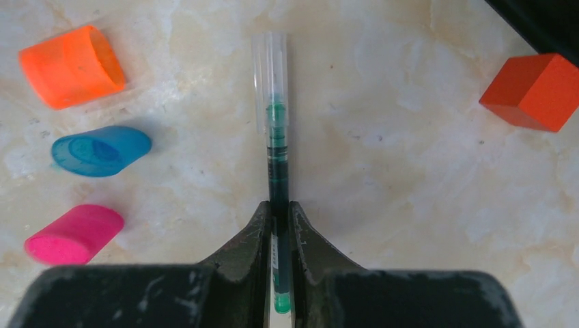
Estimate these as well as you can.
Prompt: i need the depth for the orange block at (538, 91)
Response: The estimated depth of the orange block at (538, 91) from the camera is 4.8 inches.

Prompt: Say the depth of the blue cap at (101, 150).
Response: Along the camera's viewing axis, the blue cap at (101, 150) is 4.5 inches out.

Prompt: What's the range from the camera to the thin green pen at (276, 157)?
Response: The z-distance from the camera to the thin green pen at (276, 157) is 5.3 inches.

